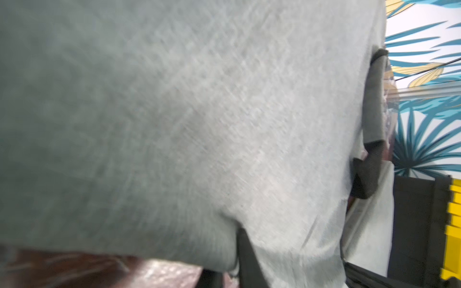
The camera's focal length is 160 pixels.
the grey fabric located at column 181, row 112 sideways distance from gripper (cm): left: 2
